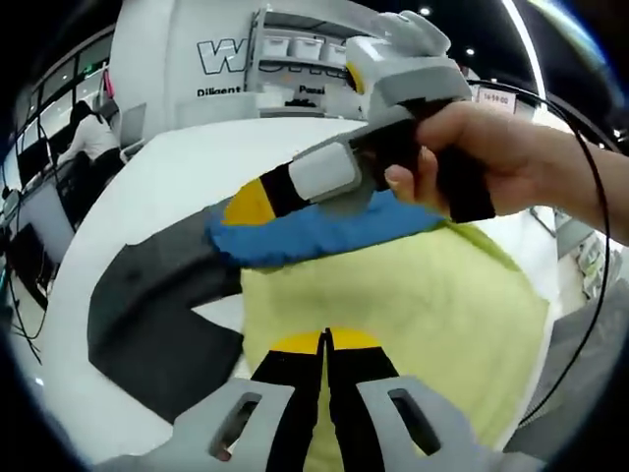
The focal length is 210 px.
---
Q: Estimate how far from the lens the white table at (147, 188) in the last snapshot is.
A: 278 mm
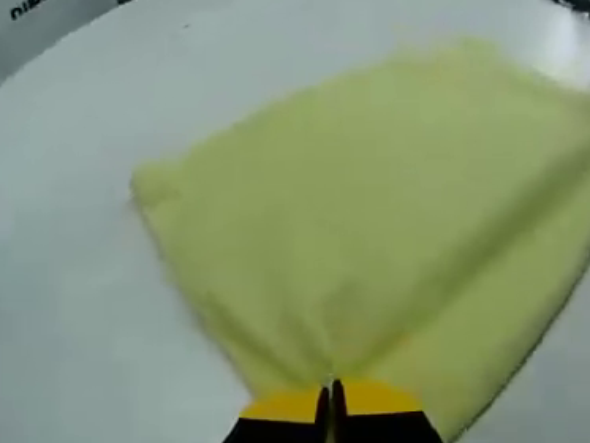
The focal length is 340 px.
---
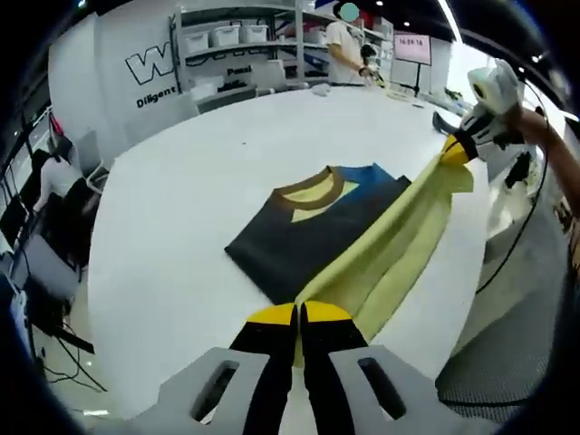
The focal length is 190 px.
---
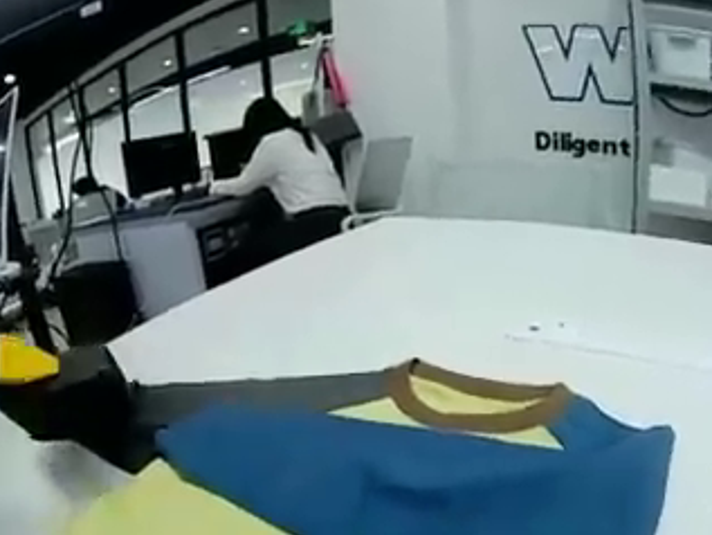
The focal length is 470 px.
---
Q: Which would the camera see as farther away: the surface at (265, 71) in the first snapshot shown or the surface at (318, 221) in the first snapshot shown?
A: the surface at (265, 71) in the first snapshot shown
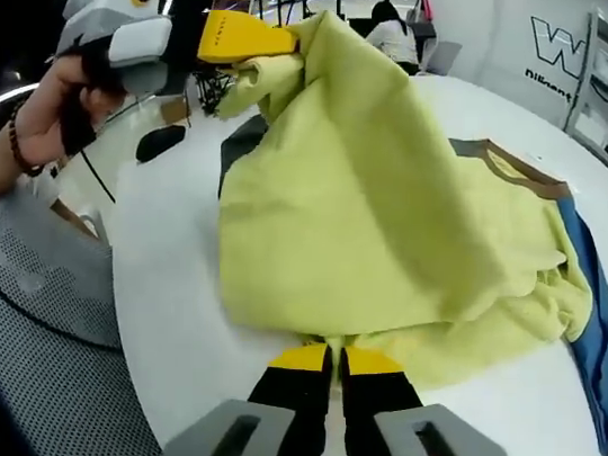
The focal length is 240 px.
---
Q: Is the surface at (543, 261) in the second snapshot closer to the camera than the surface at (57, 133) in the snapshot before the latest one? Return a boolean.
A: true
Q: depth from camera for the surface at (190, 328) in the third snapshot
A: 169 mm
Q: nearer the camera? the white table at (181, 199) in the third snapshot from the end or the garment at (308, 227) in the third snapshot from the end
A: the garment
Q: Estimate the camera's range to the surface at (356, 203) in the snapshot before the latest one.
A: 2454 mm
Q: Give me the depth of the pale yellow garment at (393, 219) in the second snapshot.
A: 159 mm
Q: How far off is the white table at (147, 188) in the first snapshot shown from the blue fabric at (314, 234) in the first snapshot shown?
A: 325 mm
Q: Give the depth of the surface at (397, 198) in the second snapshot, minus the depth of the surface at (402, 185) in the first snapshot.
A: 77 mm
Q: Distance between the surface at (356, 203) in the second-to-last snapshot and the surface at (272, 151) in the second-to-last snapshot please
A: 570 mm
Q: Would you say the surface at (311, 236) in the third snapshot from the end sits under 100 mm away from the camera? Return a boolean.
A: false
